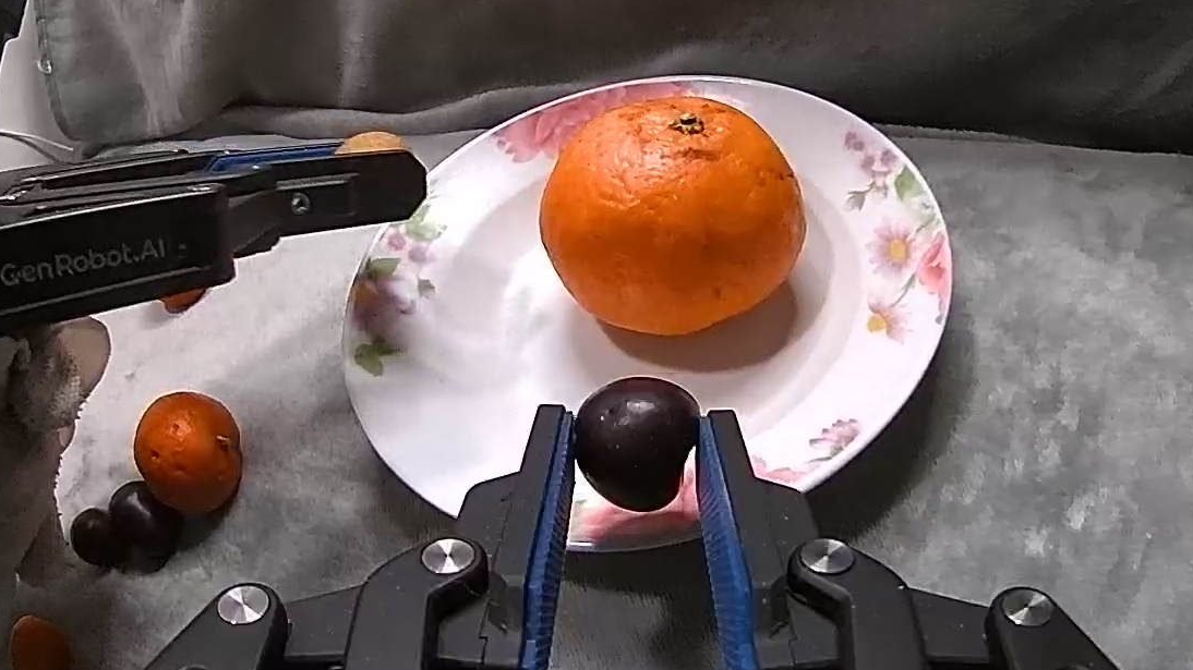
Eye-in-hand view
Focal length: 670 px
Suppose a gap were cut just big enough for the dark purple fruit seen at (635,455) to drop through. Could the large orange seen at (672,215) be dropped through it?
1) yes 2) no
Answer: 2
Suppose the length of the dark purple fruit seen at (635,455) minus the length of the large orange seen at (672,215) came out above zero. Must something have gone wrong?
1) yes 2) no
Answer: 1
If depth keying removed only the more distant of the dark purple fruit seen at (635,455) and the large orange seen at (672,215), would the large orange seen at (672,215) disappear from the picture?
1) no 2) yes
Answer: 2
